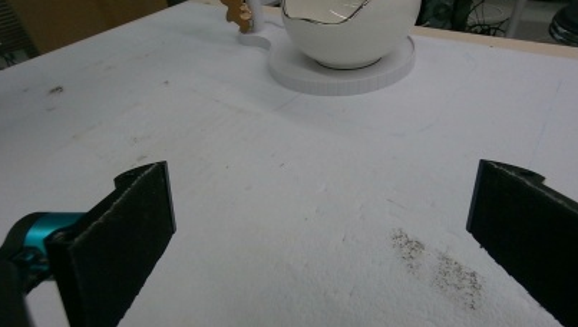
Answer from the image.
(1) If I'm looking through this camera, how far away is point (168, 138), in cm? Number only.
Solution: 28.8
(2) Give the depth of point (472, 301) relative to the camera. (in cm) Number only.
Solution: 15.2
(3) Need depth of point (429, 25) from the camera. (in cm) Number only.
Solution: 153.8
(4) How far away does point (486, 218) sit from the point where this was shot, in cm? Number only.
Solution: 8.7
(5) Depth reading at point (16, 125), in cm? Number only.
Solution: 34.3
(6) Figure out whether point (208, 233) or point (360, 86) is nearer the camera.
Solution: point (208, 233)
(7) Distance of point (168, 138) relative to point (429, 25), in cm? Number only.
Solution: 163.1
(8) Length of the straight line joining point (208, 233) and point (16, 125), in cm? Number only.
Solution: 30.2
